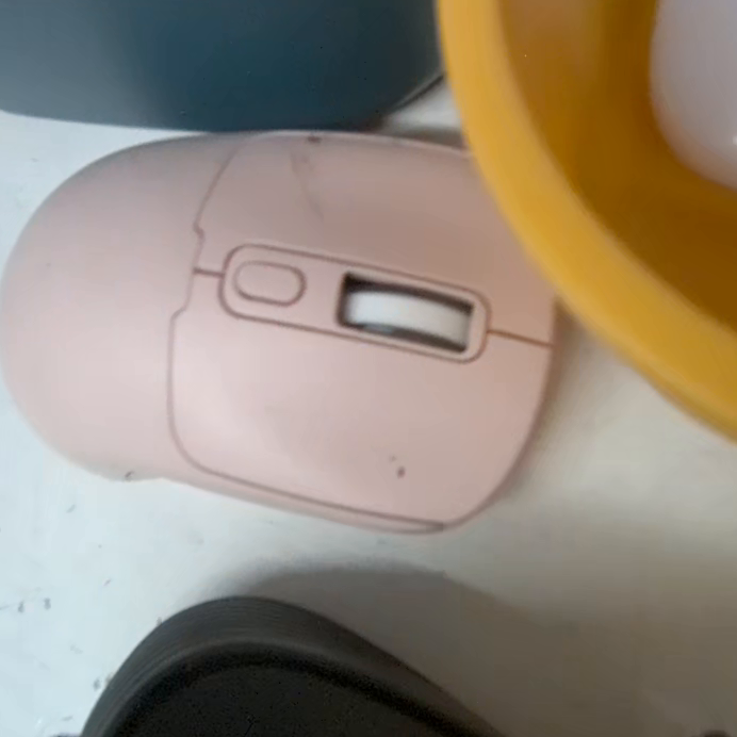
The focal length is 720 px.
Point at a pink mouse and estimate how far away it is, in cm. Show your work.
Location: (275, 327)
Edge pixels: (242, 496), (312, 135)
Size in the image = sqrt((312 - 242)^2 + (496 - 135)^2) = 368 px
Real size ≈ 5.3 cm
Distance = focal length * real size / size in the image = 720 * 5.3 / 368 = 10.4 cm
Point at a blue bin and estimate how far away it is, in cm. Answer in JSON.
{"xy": [232, 3], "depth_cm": 9.9}
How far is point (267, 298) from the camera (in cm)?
10.1
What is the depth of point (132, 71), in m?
0.123
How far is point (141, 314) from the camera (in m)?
0.105
